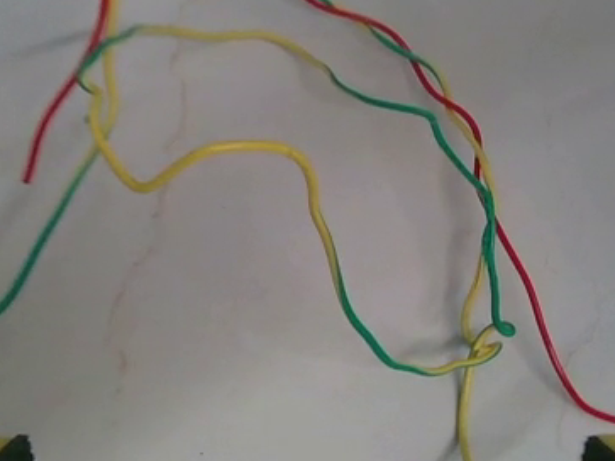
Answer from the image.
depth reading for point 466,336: 249 millimeters
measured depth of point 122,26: 260 millimeters
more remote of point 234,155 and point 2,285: point 234,155
